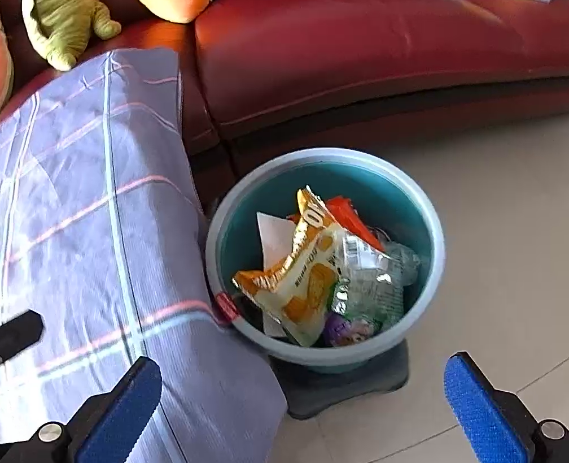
The teal bin seen at (415, 259) lies at roughly thirty-five centimetres from the camera.
The dark red leather sofa seen at (393, 33) appears at a camera distance of fifty-seven centimetres.
As far as I can tell, the point at (92, 267) is twenty-eight centimetres from the camera.
From the dark red leather sofa seen at (393, 33) to the yellow-orange snack bag seen at (303, 270) it is fifty-four centimetres.
